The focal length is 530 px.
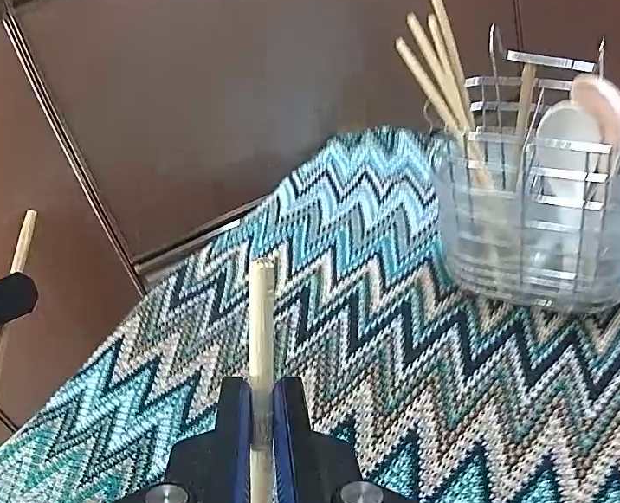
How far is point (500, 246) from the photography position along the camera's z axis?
33.2 centimetres

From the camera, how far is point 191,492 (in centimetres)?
7.7

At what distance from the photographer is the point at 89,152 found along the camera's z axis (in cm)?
47.9

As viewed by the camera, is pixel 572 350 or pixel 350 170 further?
pixel 350 170

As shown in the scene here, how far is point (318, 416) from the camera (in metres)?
0.32

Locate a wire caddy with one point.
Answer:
[545,209]

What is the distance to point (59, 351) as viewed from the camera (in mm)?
575

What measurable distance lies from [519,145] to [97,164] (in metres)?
0.38

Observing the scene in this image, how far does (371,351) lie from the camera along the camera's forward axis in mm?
357

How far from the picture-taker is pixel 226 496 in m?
0.08

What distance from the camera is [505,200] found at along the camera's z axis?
1.010ft

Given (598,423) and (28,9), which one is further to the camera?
(28,9)

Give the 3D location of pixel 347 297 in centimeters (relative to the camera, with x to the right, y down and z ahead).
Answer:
(2.9, 3.5, 40.3)

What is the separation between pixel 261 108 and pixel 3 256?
1.021 feet

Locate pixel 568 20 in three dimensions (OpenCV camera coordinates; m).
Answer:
(0.380, -0.330, 0.653)

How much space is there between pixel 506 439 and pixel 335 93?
40.6 centimetres

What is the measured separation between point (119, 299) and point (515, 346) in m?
0.43

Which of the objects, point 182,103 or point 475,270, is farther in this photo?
point 182,103
